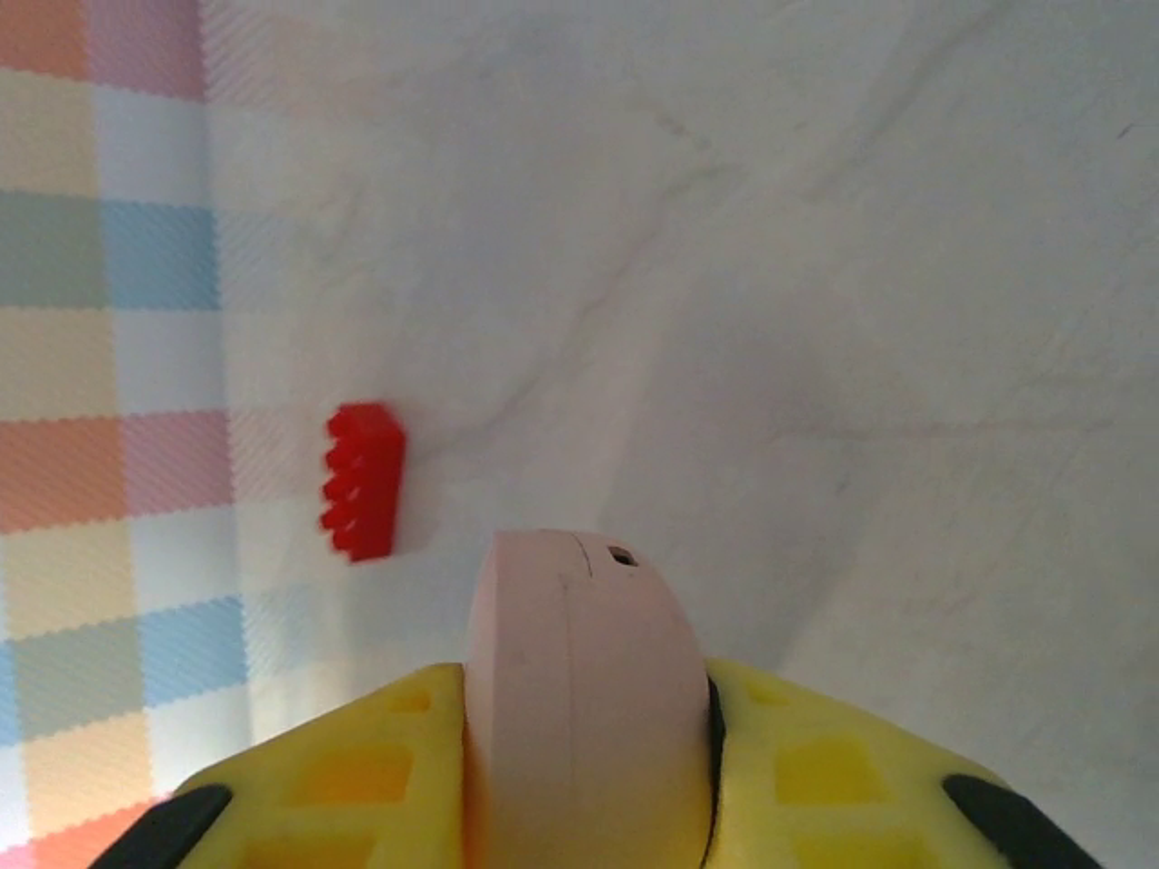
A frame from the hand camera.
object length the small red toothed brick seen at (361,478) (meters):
0.069
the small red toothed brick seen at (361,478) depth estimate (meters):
0.293
